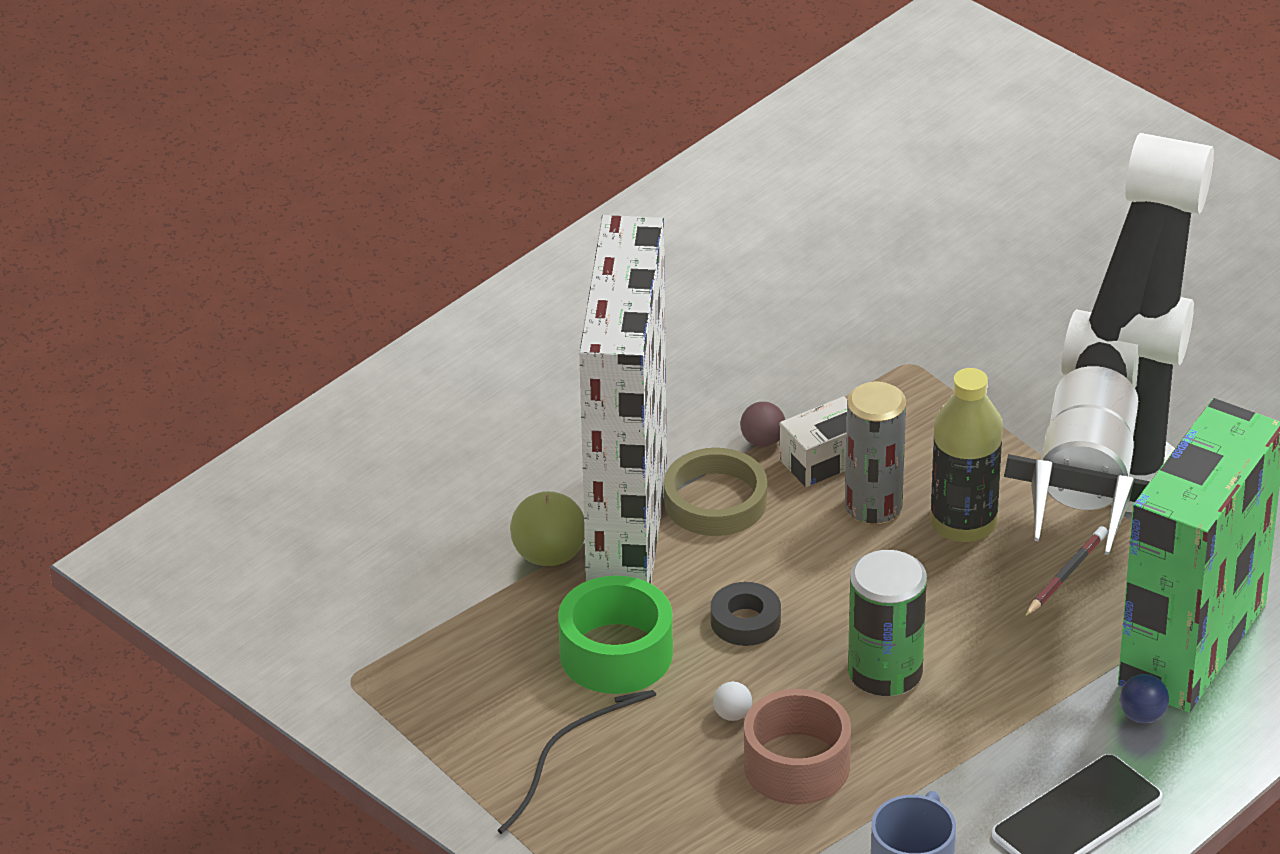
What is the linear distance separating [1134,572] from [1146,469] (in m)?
0.261

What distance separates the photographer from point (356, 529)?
391.1 cm

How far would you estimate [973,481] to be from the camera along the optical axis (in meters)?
3.838

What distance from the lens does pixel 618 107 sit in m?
5.432

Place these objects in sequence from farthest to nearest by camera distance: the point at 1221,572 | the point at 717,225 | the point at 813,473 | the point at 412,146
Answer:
the point at 412,146 → the point at 717,225 → the point at 813,473 → the point at 1221,572

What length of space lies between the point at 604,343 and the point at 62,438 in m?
1.477

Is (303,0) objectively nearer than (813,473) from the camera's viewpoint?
No

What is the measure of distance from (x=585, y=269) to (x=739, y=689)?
0.637 m

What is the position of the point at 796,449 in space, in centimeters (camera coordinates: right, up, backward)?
(14.4, -2.1, -393.1)

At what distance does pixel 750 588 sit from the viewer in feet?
12.520

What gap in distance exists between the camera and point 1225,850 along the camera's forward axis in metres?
4.452

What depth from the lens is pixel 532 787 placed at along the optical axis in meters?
3.654

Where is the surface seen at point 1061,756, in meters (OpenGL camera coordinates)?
(0.364, -0.284, -3.682)

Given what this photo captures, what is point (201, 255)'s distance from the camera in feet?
17.118

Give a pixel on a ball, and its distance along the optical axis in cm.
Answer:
(761, 424), 395.8 cm

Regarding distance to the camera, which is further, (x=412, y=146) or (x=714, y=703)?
(x=412, y=146)

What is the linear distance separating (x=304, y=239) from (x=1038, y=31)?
1.019 metres

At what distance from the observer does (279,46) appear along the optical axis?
5.540m
